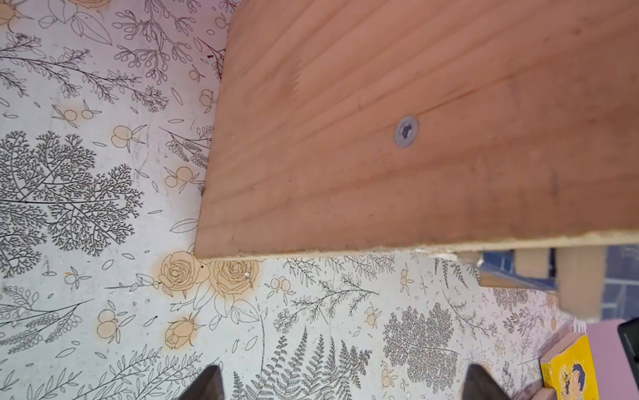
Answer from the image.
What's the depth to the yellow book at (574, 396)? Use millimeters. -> Roughly 565 mm from the viewpoint.
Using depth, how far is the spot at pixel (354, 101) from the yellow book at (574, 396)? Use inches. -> It comes to 26.4 in.
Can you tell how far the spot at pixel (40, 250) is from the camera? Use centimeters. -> The depth is 22.9 cm.
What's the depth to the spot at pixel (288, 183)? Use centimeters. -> Estimated at 17.6 cm.
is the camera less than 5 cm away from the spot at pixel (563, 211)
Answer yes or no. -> No
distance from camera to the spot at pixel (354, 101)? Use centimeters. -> Estimated at 14.3 cm.
